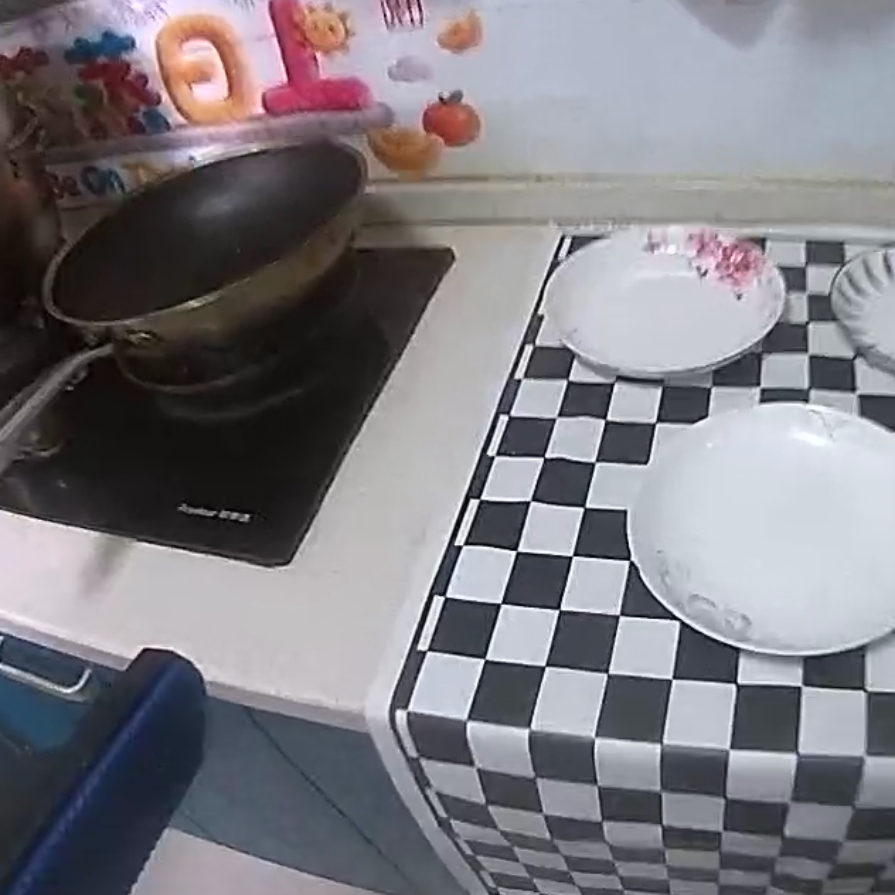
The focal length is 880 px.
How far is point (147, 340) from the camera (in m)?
0.66
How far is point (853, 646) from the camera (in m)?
0.51
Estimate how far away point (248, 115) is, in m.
0.94
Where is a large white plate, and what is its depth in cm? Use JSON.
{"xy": [789, 528], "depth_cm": 59.8}
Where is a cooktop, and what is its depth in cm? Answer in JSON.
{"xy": [160, 412], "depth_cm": 77.1}
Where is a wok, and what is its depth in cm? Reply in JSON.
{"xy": [210, 257], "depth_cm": 81.2}
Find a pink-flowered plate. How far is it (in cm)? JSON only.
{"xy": [663, 302], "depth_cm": 80.7}
